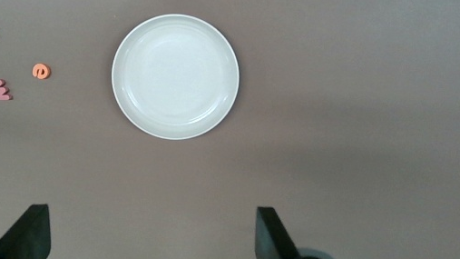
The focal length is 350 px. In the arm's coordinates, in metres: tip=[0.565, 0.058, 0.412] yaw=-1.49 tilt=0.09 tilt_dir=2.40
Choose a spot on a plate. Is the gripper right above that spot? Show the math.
Plate: pixel (175, 71)
Where the gripper would land: (186, 79)
Gap right in the image ≈ -0.018 m
Gap up in the image ≈ 0.012 m
Image right, in the arm's axes = (cos(yaw), sin(yaw)) = (cos(-1.49), sin(-1.49)) = (0.081, -0.997)
Image up, in the arm's axes = (-sin(yaw), cos(yaw)) = (0.997, 0.081)
Move = gap right × image right + gap up × image up = -0.018 × (0.081, -0.997) + 0.012 × (0.997, 0.081) = (0.011, 0.019) m
Goal = tip + move = (0.565, 0.058) + (0.011, 0.019) = (0.576, 0.077) m
Length of the move = √(0.011² + 0.019²) = 0.022 m
Lined up (within 0.02 m)? 0.022 ≥ 0.02, so no
